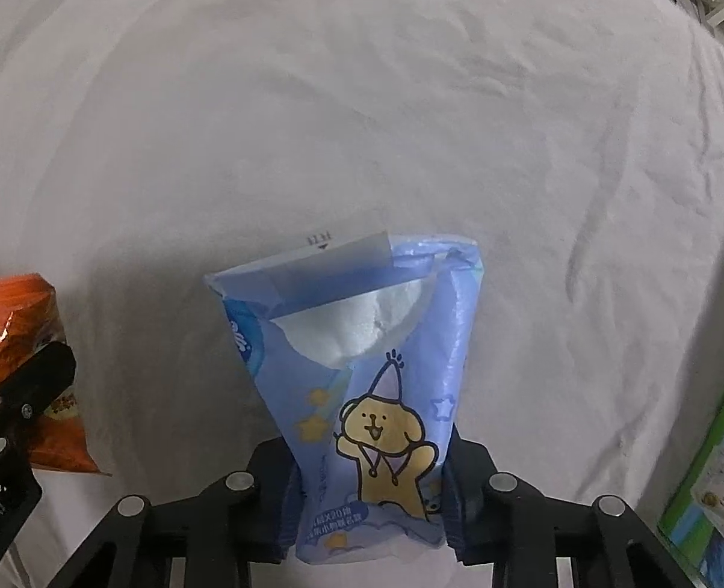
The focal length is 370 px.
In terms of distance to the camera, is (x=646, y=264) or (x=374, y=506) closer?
(x=374, y=506)

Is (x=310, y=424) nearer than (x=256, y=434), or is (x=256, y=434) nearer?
(x=310, y=424)

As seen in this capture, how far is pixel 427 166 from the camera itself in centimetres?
14.2

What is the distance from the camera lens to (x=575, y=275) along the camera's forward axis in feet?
0.457

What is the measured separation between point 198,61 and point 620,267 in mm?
222

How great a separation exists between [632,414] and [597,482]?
0.126ft

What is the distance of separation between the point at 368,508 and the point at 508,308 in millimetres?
97

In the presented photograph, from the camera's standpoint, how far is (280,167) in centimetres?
14.6

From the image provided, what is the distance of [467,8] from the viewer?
0.136 m

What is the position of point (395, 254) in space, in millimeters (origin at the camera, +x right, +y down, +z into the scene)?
(7, -9, 79)

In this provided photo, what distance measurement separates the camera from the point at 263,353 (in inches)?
3.17

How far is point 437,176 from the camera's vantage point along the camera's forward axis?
14.2 cm

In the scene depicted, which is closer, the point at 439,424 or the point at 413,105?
the point at 439,424

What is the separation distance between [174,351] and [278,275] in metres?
0.102

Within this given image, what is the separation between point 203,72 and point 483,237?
152 mm

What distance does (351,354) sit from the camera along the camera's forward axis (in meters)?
0.080

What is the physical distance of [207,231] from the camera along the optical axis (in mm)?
149

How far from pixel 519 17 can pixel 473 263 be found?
0.500ft

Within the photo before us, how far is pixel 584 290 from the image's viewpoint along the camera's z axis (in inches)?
5.47

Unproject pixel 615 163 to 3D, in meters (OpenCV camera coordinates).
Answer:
(0.116, -0.062, 0.135)

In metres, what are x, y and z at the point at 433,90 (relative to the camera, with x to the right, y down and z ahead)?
(0.030, -0.088, 0.140)
